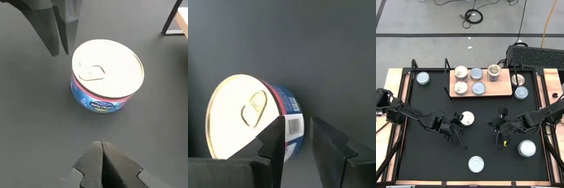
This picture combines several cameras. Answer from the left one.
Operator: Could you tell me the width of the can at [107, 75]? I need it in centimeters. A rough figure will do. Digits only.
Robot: 8
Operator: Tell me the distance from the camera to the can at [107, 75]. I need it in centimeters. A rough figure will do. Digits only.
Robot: 23
